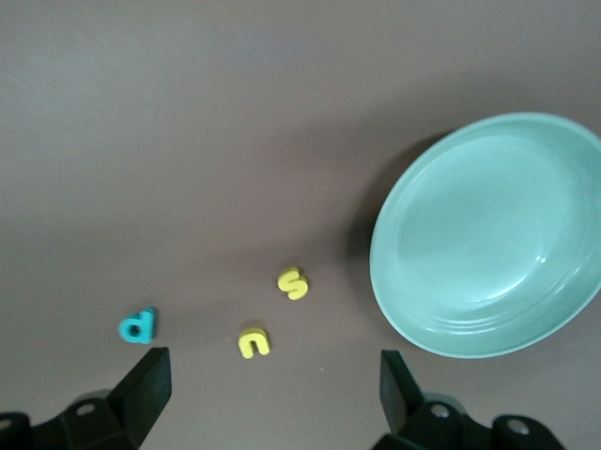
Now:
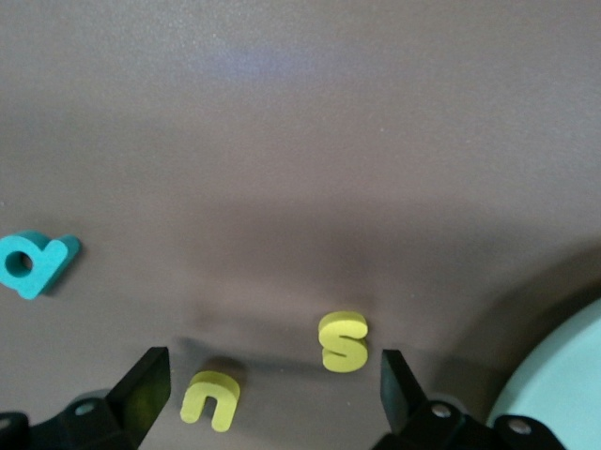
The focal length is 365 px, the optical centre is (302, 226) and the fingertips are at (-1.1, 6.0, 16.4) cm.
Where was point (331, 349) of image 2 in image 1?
[289, 289]
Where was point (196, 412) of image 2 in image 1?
[249, 351]
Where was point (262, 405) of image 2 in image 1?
[277, 332]
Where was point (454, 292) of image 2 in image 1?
[327, 234]
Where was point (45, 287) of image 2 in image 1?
[150, 335]
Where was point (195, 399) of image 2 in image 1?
[245, 345]
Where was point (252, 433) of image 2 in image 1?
[280, 347]
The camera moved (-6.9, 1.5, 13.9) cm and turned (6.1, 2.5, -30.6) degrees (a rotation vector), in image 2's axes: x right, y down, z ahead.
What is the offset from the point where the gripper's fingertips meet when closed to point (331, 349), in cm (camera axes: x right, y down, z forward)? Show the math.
Match in image 1: (289, 289)
Lens distortion: small
Corrected for the turn = (289, 289) rotated by (-6.1, -2.5, 30.6) degrees = (232, 308)
Disparity in x = 232 - 331 = -99 px
Pixels from centre = 232 - 302 = -70 px
Depth = (focal length · move right - pixels from centre · move ahead) / disparity = (365 · (-6.9) - (-70) · 13.9) / (-99) = (-2518.5 - (-973)) / (-99) = -1545.5 / (-99) = 15.6 cm
Right of the camera = (x - centre x) · depth / focal length = (331 - 302) · 15.6 / 365 = 1.2 cm
Down from the camera = (y - centre y) · depth / focal length = (349 - 226) · 15.6 / 365 = 5.3 cm
From the fingertips = (right, down, depth) - fingertips = (1.2, 5.3, 15.6) - (-1.1, 6.0, 16.4) = (2.3, -0.7, -0.8) cm
Between the fingers? maybe
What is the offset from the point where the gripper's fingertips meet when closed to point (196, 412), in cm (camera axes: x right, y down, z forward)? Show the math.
Match in image 1: (249, 351)
Lens distortion: small
Corrected for the turn = (249, 351) rotated by (-6.1, -2.5, 30.6) degrees = (161, 344)
Disparity in y = 344 - 412 = -68 px
Pixels from centre = 344 - 226 = 118 px
Depth = (focal length · move down - pixels from centre · move ahead) / disparity = (365 · 1.5 - 118 · 13.9) / (-68) = (547.5 - 1640.2) / (-68) = -1092.7 / (-68) = 16.1 cm
Right of the camera ≈ -4.7 cm
Down from the camera ≈ 8.4 cm
From the fingertips = (right, down, depth) - fingertips = (-4.7, 8.4, 16.1) - (-1.1, 6.0, 16.4) = (-3.6, 2.4, -0.3) cm
Between the fingers? no
